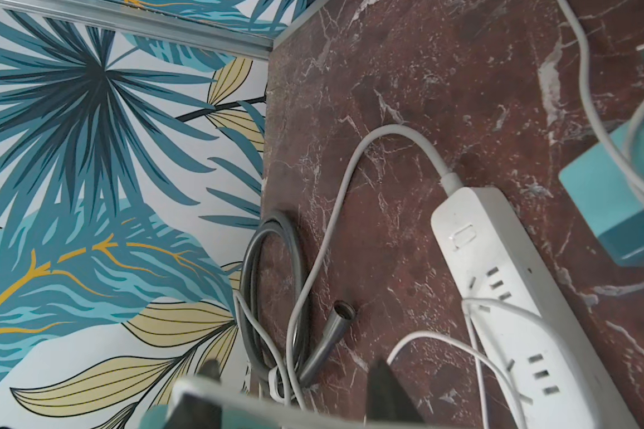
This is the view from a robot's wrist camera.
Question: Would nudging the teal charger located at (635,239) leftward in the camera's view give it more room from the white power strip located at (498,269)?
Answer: no

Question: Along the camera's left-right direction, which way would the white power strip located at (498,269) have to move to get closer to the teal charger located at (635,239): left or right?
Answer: right

